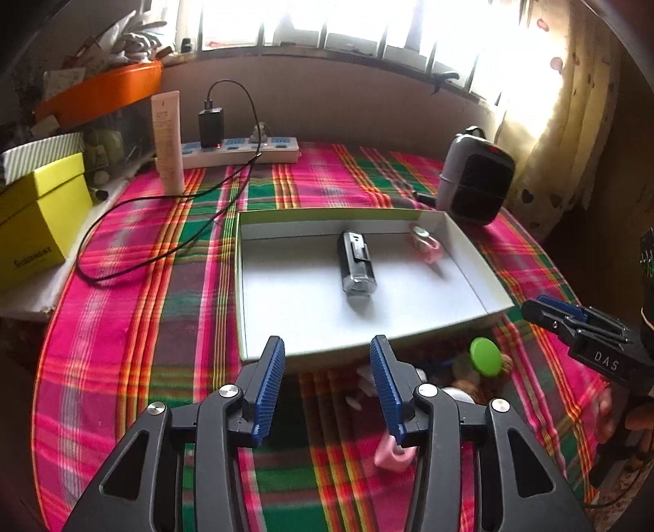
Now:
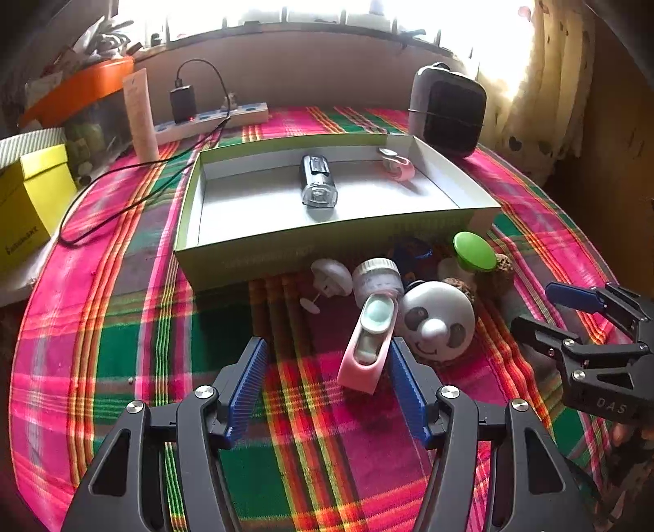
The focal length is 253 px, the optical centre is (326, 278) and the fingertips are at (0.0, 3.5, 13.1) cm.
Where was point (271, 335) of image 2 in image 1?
[319, 422]
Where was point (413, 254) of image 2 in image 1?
[438, 362]
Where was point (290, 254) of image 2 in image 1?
[340, 361]
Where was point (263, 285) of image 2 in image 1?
[312, 379]
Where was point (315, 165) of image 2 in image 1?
[356, 250]
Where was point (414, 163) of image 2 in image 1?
[442, 242]
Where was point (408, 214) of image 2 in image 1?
[436, 329]
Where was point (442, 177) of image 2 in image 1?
[466, 262]
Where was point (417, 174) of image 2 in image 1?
[443, 255]
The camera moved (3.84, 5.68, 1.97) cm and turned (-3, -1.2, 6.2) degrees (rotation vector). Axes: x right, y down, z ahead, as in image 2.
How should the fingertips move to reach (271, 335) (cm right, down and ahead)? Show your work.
In image 1: (319, 422)
Lens distortion: too large to triangulate
Estimated depth ≈ 13.0 cm
Right of the camera ≈ -3.0 cm
Down from the camera ≈ 3.1 cm
From the fingertips = (right, down, depth) - fingertips = (-3.0, 3.1, 13.0) - (0.0, 3.5, 13.1) = (-3.0, -0.4, -0.1) cm
Between the fingers? maybe
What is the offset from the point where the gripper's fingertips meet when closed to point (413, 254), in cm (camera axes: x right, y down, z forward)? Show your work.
In image 1: (438, 362)
Lens distortion: too large to triangulate
Estimated depth ≈ 14.3 cm
Right of the camera ≈ 5.1 cm
Down from the camera ≈ -1.4 cm
From the fingertips = (right, down, depth) - fingertips = (5.1, -1.4, 14.3) - (0.0, 3.5, 13.1) = (5.1, -4.9, 1.2) cm
Between the fingers? no
